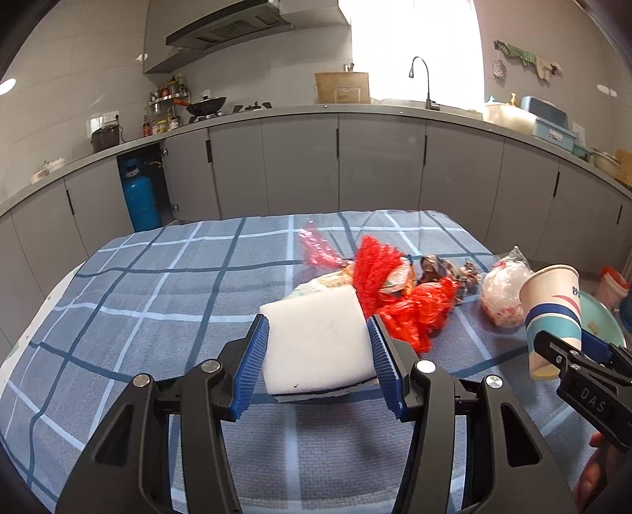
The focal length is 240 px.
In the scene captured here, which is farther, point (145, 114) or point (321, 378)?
point (145, 114)

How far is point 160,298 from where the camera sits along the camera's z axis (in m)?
0.30

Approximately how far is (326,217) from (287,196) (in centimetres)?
92.4

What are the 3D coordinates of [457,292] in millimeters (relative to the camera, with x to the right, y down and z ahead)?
(176, 41, 267)

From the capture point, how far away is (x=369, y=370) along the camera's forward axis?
4.11 inches

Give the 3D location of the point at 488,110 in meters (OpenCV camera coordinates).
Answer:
(0.949, -0.827, 0.905)

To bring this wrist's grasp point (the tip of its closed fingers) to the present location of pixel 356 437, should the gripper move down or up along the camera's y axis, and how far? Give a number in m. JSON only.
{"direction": "down", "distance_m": 0.103}

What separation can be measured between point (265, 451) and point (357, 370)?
11.6 cm

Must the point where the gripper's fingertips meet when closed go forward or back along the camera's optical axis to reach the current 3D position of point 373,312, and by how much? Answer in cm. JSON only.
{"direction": "forward", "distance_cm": 7.2}

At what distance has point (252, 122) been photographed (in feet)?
3.83

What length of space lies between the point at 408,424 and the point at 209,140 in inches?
63.19

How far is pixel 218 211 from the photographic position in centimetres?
154.2

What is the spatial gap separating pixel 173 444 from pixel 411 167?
125.6cm

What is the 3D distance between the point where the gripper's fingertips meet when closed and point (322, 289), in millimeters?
88

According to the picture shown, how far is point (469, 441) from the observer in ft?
0.17

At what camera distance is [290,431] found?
6.18 inches

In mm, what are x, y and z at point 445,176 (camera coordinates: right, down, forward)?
(636, -408, 1033)

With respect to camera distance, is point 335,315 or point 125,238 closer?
point 335,315

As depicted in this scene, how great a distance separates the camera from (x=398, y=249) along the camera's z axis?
39.0 centimetres

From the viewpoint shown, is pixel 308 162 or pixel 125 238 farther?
pixel 308 162

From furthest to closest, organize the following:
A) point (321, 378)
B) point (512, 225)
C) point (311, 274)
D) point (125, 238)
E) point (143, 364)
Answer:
point (512, 225) > point (125, 238) > point (311, 274) > point (143, 364) > point (321, 378)

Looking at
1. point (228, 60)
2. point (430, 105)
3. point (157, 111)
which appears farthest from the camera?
point (157, 111)

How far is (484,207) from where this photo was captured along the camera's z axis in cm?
103.6

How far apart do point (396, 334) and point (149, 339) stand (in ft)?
0.90

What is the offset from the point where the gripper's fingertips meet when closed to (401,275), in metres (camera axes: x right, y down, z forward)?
(0.093, -0.018, 0.123)

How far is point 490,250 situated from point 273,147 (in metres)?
1.35

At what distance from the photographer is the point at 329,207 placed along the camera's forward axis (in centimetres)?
131.5
